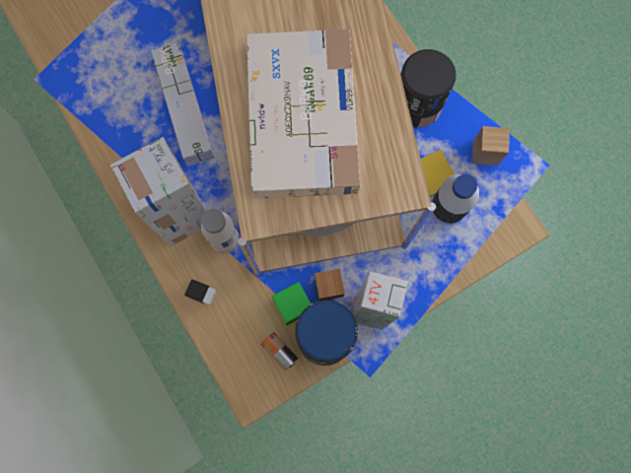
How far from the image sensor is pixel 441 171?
0.986 m

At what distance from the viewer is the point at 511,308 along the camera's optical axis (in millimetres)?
1569

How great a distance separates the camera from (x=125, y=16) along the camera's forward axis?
1.043 metres

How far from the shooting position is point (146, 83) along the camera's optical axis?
1.019m

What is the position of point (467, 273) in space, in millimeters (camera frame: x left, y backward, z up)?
(-218, -960, -53)

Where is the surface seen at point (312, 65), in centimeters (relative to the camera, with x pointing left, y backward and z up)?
(0.4, -75.2, 19.2)

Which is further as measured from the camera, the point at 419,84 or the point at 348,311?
the point at 419,84

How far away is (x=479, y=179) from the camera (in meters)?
0.989

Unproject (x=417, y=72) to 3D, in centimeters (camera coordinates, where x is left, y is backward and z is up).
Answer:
(-13.8, -90.6, 22.2)

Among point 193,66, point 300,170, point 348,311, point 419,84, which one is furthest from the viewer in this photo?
point 193,66

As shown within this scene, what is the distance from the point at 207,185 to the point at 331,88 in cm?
31.1

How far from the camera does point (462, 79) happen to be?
1.692m

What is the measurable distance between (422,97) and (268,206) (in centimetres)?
29.2

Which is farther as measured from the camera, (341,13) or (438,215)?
(438,215)

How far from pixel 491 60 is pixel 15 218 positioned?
3.898ft

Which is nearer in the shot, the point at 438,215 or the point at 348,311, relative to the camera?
the point at 348,311

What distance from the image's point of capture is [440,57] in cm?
91.1

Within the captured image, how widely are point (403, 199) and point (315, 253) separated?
0.766 feet

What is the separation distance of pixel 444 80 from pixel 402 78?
0.055m

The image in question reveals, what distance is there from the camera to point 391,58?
0.788 m

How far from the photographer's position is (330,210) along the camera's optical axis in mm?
749

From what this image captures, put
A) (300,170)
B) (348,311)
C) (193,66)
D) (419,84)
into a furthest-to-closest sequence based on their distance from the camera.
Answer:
(193,66)
(419,84)
(348,311)
(300,170)

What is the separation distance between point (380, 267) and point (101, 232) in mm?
887
